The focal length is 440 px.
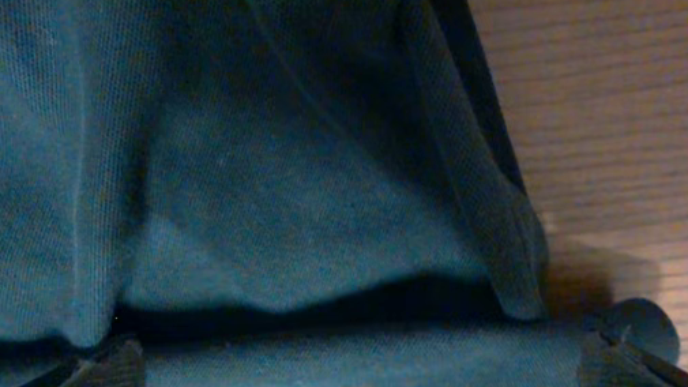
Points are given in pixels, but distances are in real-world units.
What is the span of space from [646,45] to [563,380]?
0.093m

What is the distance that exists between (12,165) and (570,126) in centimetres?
15.1

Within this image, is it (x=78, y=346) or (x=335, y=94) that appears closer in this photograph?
(x=335, y=94)

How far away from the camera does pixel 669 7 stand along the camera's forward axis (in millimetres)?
108

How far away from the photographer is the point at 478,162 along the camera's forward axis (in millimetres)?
104

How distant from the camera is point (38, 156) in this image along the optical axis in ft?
0.400

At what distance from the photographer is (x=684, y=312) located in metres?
0.126

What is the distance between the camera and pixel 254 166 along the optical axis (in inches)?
4.76

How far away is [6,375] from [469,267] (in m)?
0.140

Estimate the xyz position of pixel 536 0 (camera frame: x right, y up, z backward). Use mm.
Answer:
(48, 48, -109)

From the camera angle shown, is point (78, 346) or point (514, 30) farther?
point (78, 346)

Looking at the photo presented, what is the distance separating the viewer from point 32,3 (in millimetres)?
108

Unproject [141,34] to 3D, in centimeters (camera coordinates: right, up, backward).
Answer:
(-4.8, 3.7, -10.6)

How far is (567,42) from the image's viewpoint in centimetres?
11.1

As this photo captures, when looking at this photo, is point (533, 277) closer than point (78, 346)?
Yes

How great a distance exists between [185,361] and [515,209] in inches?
3.96

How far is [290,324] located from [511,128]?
0.276 ft

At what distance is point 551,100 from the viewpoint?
11.5cm

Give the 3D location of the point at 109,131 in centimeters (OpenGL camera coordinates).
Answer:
(-5.9, 1.5, -11.3)

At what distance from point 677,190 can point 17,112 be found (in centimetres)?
17.8

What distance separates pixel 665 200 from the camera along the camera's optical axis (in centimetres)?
11.9
